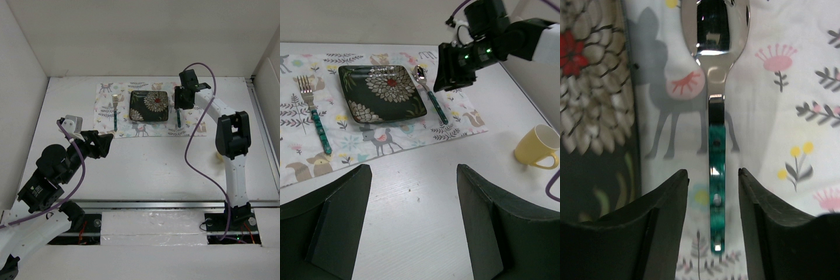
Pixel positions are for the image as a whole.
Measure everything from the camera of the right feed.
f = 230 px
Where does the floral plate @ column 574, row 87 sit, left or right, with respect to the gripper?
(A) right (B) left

B

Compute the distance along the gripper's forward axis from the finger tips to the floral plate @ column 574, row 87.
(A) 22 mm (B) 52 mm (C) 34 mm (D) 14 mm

B

